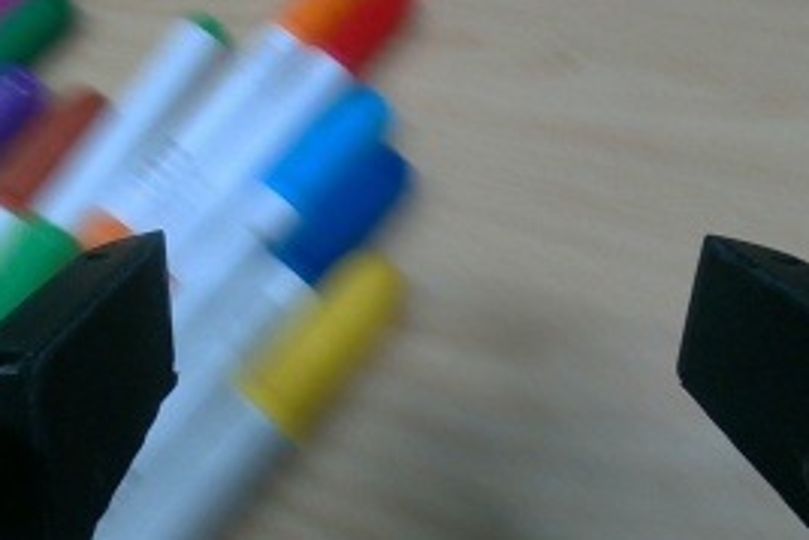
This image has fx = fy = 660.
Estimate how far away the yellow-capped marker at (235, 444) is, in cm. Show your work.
Physical size ≈ 1.8 cm
Edges: (204, 417), (267, 473)
Apparent size = √((267 − 204)² + (473 − 417)²) = 84 px
Depth = focal length × physical size / apparent size = 660 × 1.8 / 84 = 14.1 cm
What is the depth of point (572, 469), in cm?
14.5
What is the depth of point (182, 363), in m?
0.15
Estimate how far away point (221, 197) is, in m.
0.17
